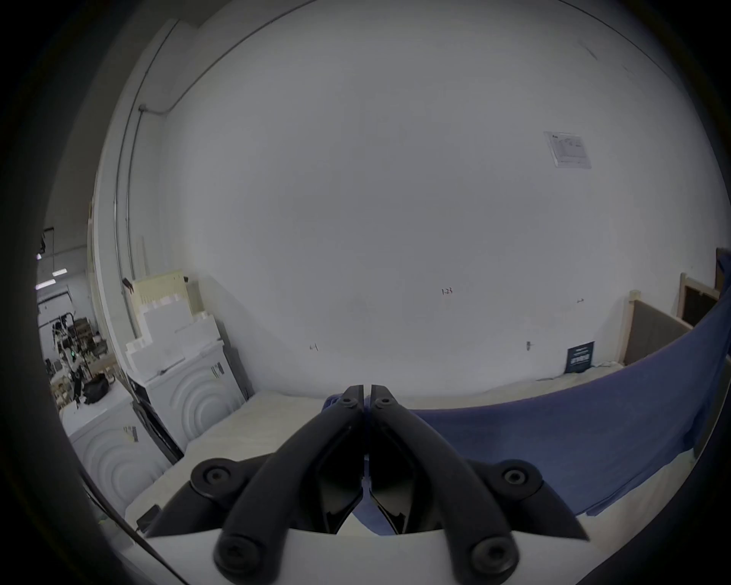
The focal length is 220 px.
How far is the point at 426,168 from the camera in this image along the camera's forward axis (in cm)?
69.2

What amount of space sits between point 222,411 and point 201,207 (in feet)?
4.13

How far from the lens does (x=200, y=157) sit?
974mm

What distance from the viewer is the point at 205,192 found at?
1.02 metres

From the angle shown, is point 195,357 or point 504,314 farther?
point 195,357

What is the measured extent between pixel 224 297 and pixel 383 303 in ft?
3.24

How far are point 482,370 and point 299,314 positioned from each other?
87.2 cm

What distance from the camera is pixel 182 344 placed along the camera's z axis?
859 millimetres

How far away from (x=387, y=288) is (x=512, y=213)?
1.853ft

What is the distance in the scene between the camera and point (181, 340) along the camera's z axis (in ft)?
2.81

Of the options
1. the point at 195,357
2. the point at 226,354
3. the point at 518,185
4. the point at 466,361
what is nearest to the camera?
the point at 518,185

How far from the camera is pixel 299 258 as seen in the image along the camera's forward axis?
3.042 feet

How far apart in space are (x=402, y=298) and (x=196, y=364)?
1.11 m

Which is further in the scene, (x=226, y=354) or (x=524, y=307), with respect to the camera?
(x=226, y=354)

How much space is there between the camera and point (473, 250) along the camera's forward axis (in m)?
0.72

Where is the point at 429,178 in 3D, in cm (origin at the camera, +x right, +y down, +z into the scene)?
(23.1, -42.3, 70.0)

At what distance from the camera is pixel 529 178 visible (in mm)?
583

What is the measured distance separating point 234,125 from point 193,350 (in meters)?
1.32

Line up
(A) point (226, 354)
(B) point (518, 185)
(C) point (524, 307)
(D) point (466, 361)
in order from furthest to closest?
(A) point (226, 354) → (D) point (466, 361) → (C) point (524, 307) → (B) point (518, 185)

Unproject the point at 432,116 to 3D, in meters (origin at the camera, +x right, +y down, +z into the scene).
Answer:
(0.255, -0.683, 0.625)

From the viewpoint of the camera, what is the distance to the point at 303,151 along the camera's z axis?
797mm

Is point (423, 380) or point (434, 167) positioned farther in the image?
point (423, 380)

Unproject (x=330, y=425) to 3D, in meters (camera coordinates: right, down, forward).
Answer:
(-0.014, 0.050, 0.072)
